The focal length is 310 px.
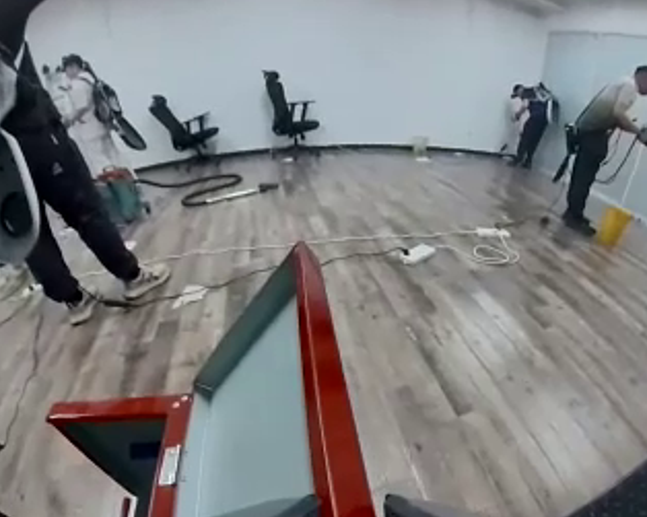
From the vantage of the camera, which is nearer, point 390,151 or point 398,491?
point 398,491

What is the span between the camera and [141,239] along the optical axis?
7.092ft

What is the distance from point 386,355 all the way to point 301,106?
4288 mm

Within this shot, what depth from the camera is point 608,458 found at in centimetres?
58.4

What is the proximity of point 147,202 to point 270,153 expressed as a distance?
2.304m

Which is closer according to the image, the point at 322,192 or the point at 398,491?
the point at 398,491

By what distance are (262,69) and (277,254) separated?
12.041ft

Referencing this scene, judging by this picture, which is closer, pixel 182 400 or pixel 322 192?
pixel 182 400

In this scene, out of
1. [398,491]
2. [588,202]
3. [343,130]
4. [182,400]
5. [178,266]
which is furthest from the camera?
[343,130]

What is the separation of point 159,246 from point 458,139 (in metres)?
4.814

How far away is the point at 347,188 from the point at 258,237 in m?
1.241

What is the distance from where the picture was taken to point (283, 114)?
4315 mm

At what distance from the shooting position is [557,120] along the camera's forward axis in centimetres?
415.5

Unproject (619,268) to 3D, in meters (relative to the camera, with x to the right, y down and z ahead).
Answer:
(2.069, -0.065, 1.702)

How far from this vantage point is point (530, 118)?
14.548 ft

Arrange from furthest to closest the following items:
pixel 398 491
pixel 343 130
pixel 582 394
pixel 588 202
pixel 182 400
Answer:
1. pixel 343 130
2. pixel 588 202
3. pixel 582 394
4. pixel 398 491
5. pixel 182 400

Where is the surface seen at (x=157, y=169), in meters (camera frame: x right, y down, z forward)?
(-2.373, -1.359, 4.432)

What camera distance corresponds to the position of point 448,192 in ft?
9.505

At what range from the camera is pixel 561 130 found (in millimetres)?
4095

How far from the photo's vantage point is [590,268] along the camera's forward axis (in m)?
1.656

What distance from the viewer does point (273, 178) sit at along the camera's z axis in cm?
337.3

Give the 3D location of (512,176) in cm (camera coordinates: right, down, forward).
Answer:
(252.6, -125.2, 396.4)

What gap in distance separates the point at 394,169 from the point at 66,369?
3.540 m
